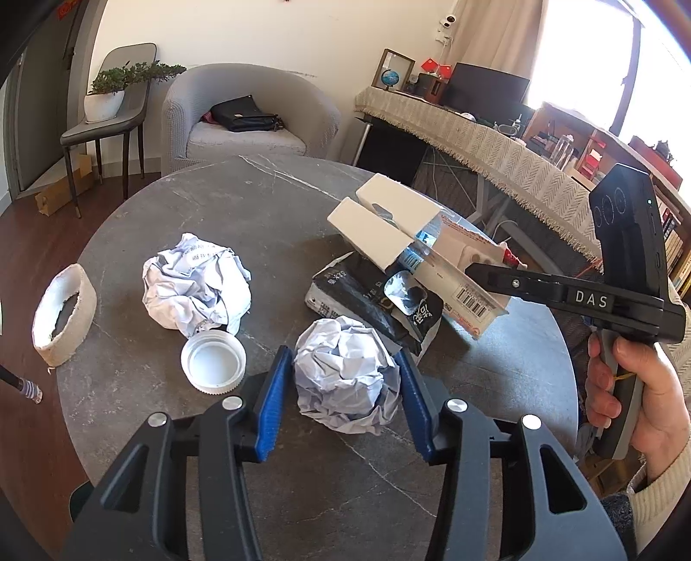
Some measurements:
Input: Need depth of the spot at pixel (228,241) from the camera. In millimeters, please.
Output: about 181 mm
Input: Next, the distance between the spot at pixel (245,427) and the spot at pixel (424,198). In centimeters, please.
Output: about 16.7 cm
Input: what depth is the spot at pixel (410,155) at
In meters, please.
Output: about 1.512 m
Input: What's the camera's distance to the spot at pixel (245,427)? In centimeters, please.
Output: about 6.8 cm
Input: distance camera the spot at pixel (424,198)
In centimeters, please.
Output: about 16.9 cm
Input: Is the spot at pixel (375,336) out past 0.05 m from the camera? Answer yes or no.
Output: yes
